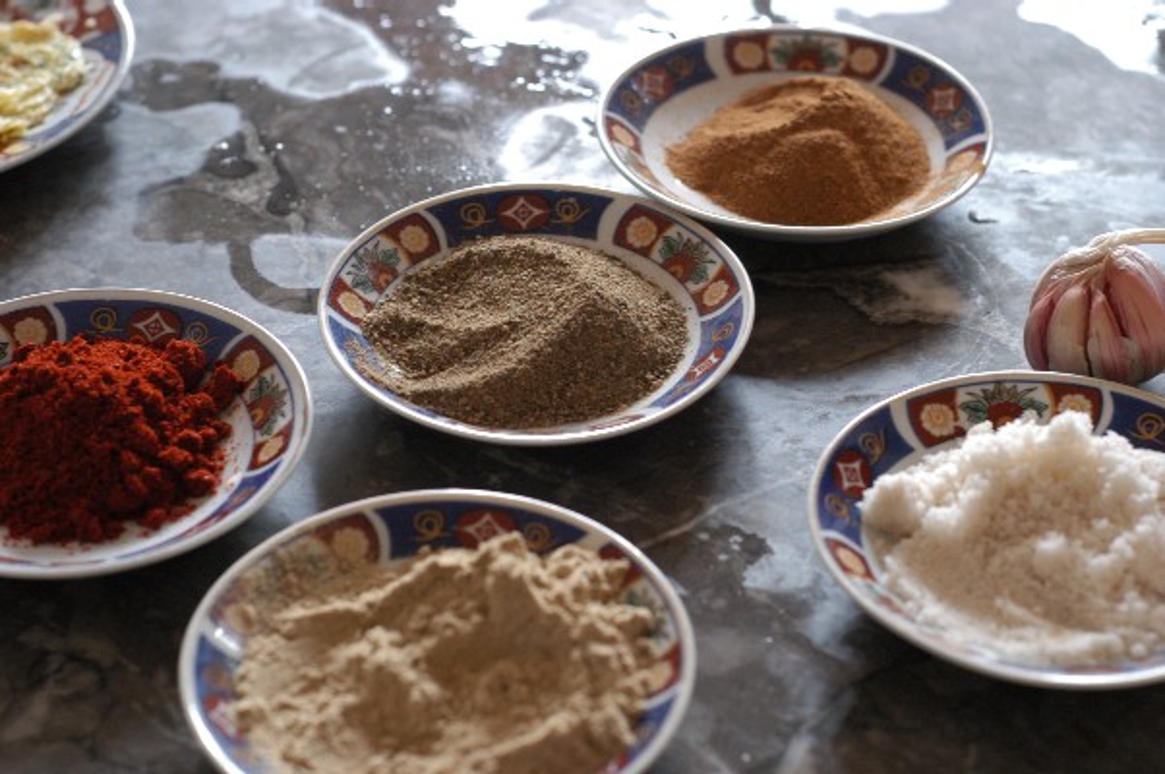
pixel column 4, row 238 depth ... 25.7 inches
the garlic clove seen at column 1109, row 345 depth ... 22.1 inches
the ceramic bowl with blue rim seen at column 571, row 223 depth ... 24.8 inches
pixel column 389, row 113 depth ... 28.1 inches
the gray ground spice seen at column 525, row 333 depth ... 22.8 inches
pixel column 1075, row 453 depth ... 20.2 inches
